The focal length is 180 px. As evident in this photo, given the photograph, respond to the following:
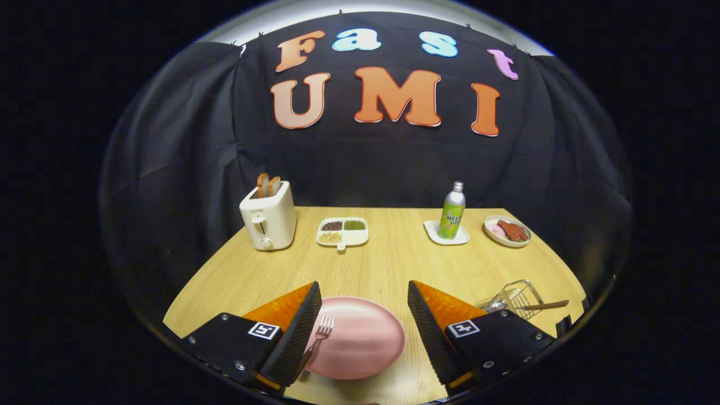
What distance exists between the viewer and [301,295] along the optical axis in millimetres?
115

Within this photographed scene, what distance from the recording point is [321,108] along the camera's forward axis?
67.7 centimetres

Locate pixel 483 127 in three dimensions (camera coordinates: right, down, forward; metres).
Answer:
(0.533, -0.425, 0.620)

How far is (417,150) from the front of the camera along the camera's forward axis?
72.3cm

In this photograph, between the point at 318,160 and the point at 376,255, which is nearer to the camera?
the point at 376,255

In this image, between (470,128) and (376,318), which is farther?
(470,128)

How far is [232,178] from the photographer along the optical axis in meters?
0.805

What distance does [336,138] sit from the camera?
74.2 centimetres

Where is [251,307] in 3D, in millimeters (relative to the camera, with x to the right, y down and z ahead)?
(-240, 238, 281)

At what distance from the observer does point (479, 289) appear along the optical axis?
32.5 centimetres

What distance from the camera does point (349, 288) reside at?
1.212 ft

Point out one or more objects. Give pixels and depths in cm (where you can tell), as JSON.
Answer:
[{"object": "spoon", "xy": [542, 306]}, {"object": "fork", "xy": [318, 337], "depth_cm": 23.5}, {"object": "wire cutlery holder", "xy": [520, 295]}, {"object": "pink plate", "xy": [365, 337], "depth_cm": 24.2}]

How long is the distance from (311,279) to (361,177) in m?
0.562

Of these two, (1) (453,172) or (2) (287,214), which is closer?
(2) (287,214)

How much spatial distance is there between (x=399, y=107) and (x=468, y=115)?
0.315 metres

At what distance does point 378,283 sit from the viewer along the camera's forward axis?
1.251 feet

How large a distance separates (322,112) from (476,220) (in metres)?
0.830

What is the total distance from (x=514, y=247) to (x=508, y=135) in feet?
1.990
